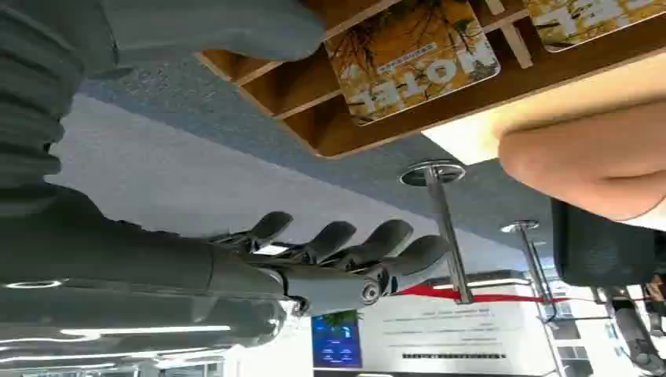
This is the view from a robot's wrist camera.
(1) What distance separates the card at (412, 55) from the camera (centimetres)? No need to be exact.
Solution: 13 cm
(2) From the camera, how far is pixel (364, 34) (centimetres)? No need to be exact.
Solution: 14 cm
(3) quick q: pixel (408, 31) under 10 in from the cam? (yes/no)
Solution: yes
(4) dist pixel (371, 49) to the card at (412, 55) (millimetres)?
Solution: 17 mm
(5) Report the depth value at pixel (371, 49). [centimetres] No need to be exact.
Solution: 13 cm
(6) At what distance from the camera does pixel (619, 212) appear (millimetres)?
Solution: 389 mm
